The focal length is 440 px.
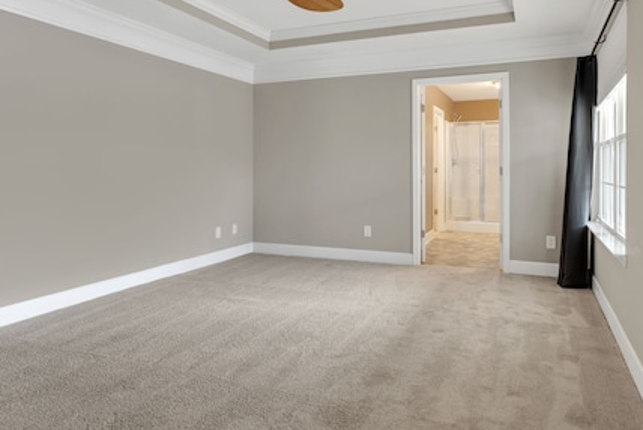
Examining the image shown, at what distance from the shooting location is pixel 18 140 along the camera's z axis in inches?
132

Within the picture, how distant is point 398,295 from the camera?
12.4 ft

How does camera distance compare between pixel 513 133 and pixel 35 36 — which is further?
pixel 513 133

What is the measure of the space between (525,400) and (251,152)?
175 inches

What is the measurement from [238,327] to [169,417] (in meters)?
1.10

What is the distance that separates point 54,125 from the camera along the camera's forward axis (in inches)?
141

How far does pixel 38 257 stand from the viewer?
3.53 metres

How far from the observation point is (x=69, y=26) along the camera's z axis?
3.62 metres

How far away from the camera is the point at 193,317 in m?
3.36

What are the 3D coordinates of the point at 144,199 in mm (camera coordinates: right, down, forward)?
(-1655, -162, 4353)

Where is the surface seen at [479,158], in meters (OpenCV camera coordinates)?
(2.85, -1.01, 7.59)

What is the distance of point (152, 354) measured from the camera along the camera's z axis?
8.98 feet

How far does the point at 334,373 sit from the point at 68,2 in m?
3.40

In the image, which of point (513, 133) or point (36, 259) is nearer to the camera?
point (36, 259)

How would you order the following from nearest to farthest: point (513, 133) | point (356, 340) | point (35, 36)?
point (356, 340) → point (35, 36) → point (513, 133)

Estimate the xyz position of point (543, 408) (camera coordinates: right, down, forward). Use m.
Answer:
(1.01, 0.87, 1.95)

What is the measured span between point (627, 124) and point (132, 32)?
4021 mm

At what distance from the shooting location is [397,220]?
499cm

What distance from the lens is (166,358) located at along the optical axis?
267 cm

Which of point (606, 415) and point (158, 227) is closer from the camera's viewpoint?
point (606, 415)

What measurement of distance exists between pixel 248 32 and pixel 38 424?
3.70 meters

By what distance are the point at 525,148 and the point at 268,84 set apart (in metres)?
3.19

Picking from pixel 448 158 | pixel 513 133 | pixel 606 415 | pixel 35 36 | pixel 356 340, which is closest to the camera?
pixel 606 415
